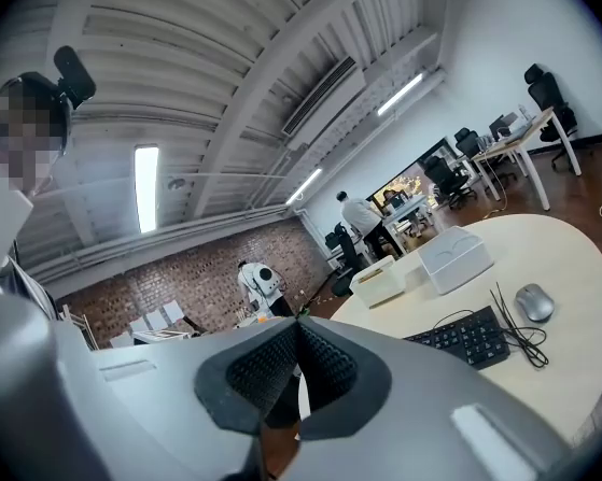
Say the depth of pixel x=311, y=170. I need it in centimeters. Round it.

Estimated at 448 cm.

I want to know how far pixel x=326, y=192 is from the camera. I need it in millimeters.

Somewhere near 4922 mm.

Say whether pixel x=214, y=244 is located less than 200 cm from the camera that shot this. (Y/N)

N

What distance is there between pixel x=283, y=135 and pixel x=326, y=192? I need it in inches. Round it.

Best guess: 104 in.

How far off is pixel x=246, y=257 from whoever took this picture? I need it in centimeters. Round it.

The camera is 340 cm from pixel x=246, y=257.

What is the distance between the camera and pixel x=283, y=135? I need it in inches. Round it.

It's about 100 in away.

